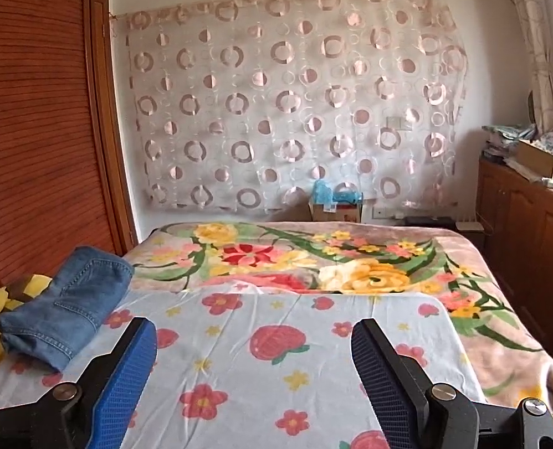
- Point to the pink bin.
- not in view
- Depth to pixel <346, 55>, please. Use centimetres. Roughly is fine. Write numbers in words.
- one hundred eighty-seven centimetres
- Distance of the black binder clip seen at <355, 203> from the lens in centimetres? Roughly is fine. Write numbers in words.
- no black binder clip visible
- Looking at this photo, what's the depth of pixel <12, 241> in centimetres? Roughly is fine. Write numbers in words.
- seventy-eight centimetres
